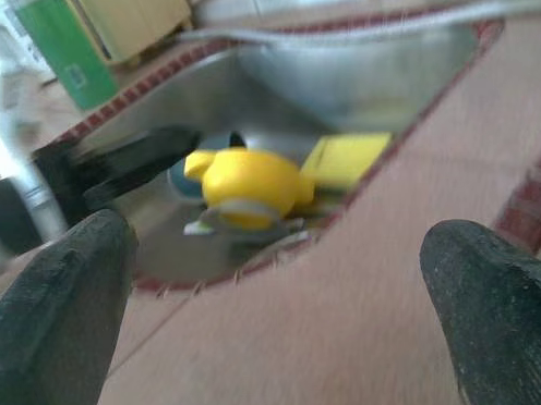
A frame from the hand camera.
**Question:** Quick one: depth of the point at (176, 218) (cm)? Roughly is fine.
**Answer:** 55 centimeters

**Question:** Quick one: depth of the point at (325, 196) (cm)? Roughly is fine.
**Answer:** 48 centimeters

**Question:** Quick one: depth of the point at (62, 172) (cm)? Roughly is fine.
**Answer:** 25 centimeters

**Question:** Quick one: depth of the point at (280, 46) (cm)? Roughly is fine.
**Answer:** 49 centimeters

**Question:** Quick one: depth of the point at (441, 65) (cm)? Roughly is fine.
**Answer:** 37 centimeters

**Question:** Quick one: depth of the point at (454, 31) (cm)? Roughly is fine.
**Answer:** 35 centimeters

